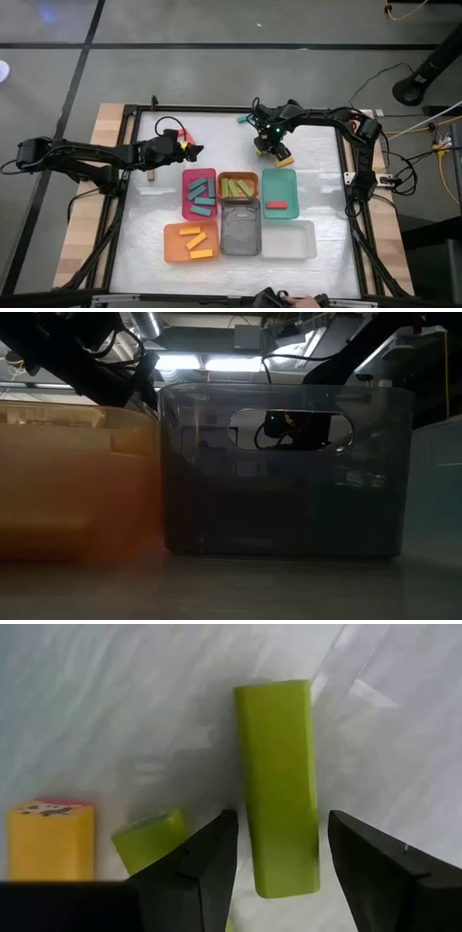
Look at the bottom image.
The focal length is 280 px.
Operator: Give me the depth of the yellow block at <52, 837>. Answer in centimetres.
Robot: Approximately 9.7 cm.
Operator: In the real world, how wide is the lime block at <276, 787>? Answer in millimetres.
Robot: It's about 24 mm across.
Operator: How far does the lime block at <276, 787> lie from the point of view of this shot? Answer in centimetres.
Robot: Around 9.5 cm.
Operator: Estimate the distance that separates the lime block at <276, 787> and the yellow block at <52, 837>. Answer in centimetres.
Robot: ~8.1 cm
